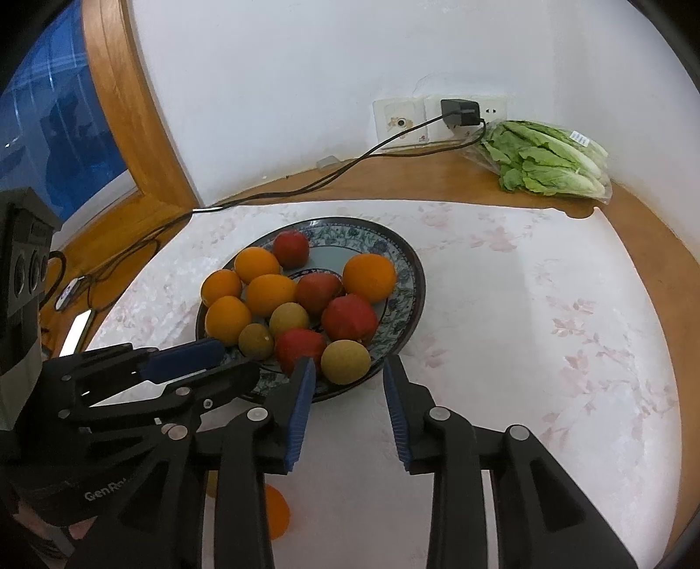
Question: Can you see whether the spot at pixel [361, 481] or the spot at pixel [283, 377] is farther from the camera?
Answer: The spot at pixel [283, 377]

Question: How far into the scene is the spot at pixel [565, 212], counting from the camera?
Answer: 0.233 m

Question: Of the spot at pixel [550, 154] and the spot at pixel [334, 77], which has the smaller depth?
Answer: The spot at pixel [550, 154]

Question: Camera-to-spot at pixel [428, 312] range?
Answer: 0.179 m

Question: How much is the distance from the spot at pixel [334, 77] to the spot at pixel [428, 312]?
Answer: 0.380 m

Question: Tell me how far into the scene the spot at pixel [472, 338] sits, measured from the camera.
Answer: 0.158 m

